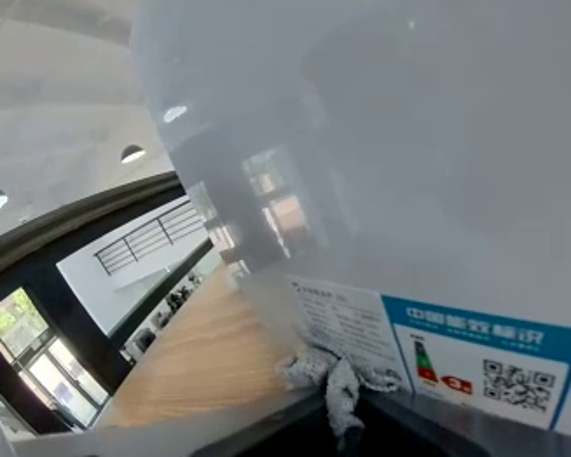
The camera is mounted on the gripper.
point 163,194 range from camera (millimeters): 711
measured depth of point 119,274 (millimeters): 7161
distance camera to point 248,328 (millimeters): 322
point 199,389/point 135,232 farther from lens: point 135,232
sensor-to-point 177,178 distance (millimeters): 775
